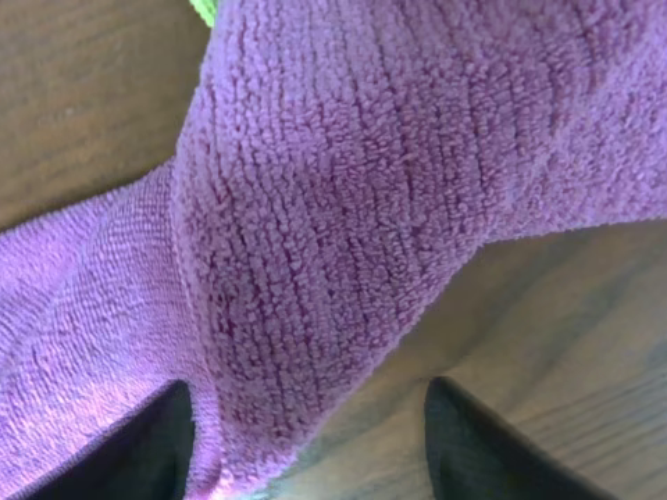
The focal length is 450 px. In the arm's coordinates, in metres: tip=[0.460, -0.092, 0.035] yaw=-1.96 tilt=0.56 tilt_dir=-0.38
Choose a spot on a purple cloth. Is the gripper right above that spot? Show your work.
Purple cloth: pixel (413, 131)
Where the gripper would land: (302, 397)
Gap right in the image ≈ 0.024 m
Gap up in the image ≈ 0.062 m
Image right, in the arm's axes = (cos(yaw), sin(yaw)) = (cos(-1.96), sin(-1.96)) = (-0.379, -0.925)
Image up, in the arm's axes = (-sin(yaw), cos(yaw)) = (0.925, -0.379)
Move = gap right · image right + gap up · image up = 0.024 · (-0.379, -0.925) + 0.062 · (0.925, -0.379) = (0.048, -0.046) m
New position = tip + move = (0.460, -0.092) + (0.048, -0.046) = (0.508, -0.138) m
Length of the move = √(0.048² + (-0.046)²) = 0.066 m
Lined up (within 0.02 m)? 0.066 ≥ 0.02, so no
